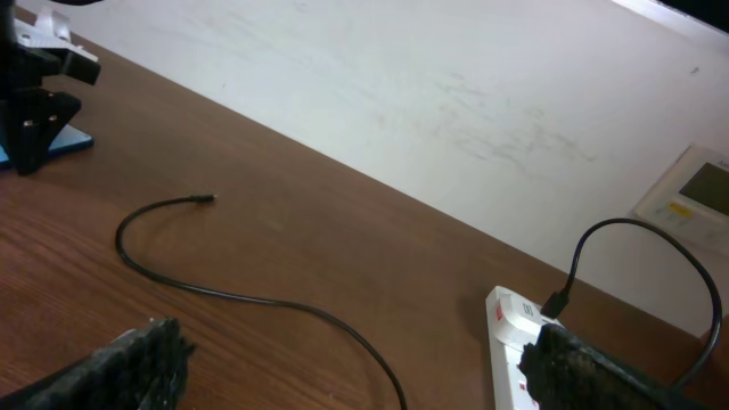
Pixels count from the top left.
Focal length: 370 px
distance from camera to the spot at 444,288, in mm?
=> around 453 mm
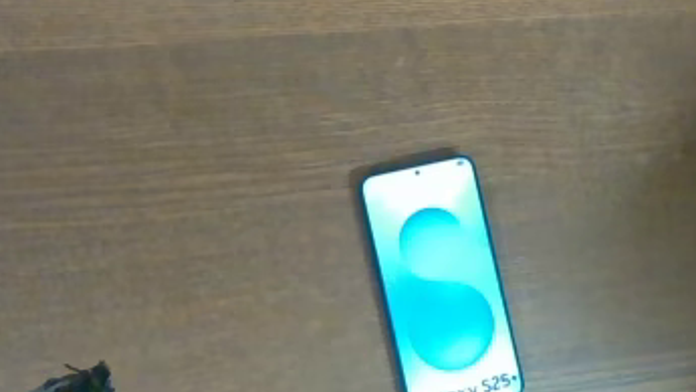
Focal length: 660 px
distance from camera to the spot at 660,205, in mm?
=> around 438 mm
